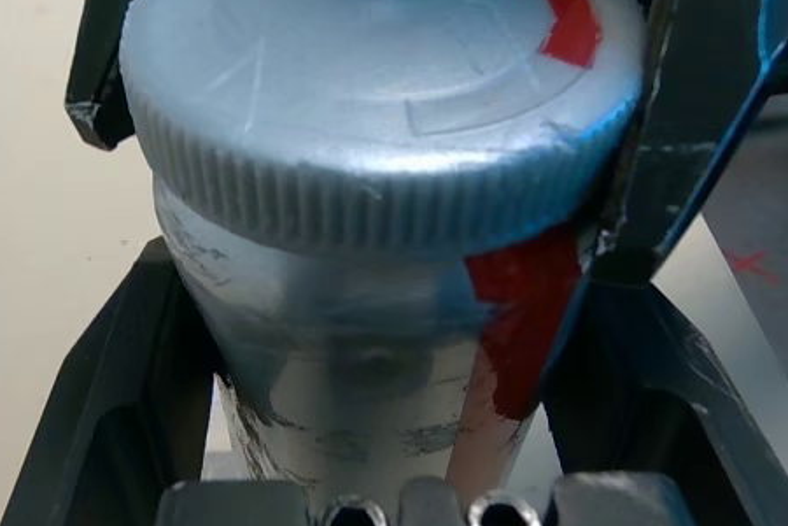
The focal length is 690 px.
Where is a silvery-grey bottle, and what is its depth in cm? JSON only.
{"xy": [382, 92], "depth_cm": 7.0}
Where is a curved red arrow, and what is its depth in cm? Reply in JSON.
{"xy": [573, 39], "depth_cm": 7.5}
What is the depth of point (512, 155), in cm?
6.4
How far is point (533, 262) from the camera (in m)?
0.073
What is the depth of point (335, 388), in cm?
8.4
